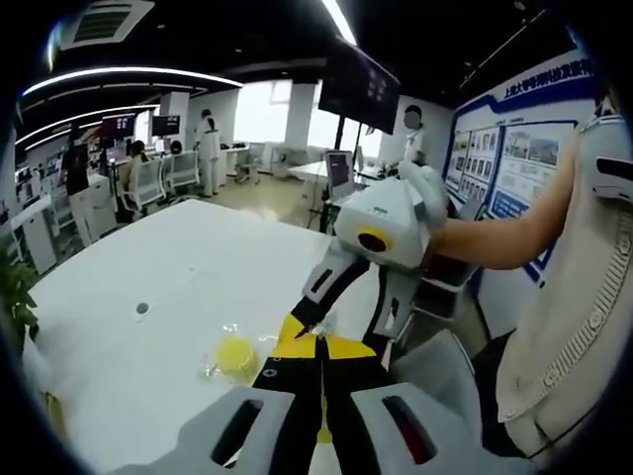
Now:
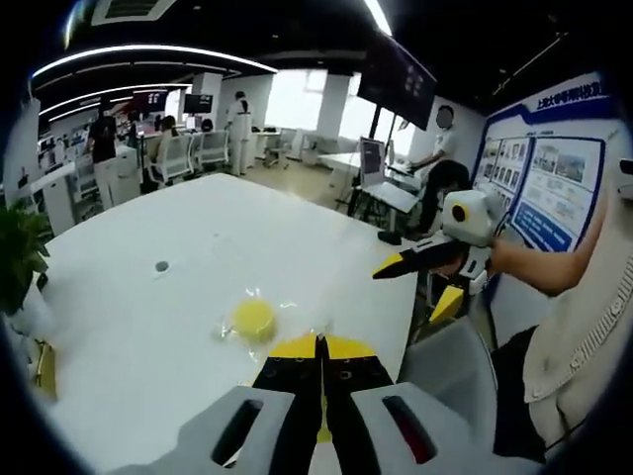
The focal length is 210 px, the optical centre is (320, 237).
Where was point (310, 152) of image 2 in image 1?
[280, 165]
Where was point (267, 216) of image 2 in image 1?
[239, 242]
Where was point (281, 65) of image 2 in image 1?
[246, 79]
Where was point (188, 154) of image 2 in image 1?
[159, 179]
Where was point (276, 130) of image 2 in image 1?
[245, 145]
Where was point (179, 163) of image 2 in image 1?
[151, 189]
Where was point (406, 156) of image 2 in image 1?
[377, 158]
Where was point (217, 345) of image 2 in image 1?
[203, 385]
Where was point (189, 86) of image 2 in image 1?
[157, 107]
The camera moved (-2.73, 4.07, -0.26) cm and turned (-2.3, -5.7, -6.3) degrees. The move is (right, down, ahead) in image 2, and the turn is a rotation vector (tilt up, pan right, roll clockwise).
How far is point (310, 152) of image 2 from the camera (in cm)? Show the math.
Match in image 1: (280, 165)
Lens distortion: small
With the camera's turn undone = (280, 165) rotated by (2.3, 5.7, 6.3) degrees = (309, 154)
Parallax in y = 154 - 152 = 2 px, too small to triangulate
Depth by eye ≈ 481.3 cm
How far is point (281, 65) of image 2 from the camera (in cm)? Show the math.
Match in image 1: (246, 79)
Lens distortion: too large to triangulate
Depth by eye ≈ 410.6 cm
